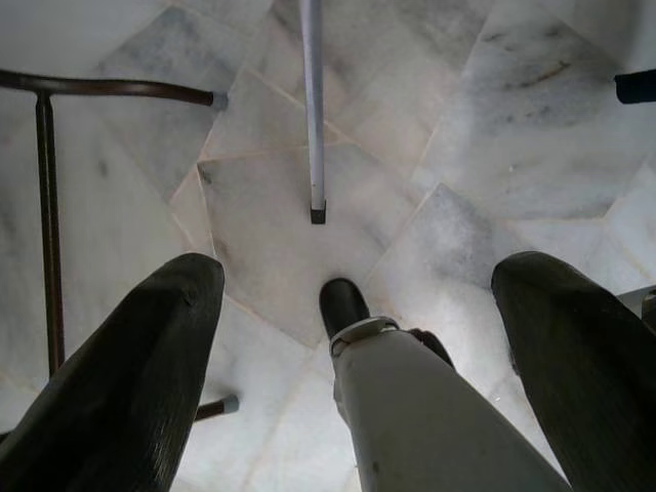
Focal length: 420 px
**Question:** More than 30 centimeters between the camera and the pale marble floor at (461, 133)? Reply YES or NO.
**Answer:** YES.

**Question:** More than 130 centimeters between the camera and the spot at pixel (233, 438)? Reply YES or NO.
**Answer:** NO.

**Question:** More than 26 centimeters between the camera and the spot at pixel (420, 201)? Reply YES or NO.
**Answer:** YES.

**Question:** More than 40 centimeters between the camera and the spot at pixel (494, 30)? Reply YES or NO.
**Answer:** YES.

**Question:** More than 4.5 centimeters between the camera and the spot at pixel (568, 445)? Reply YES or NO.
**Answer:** YES.

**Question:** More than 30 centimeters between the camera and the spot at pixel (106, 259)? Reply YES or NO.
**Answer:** YES.

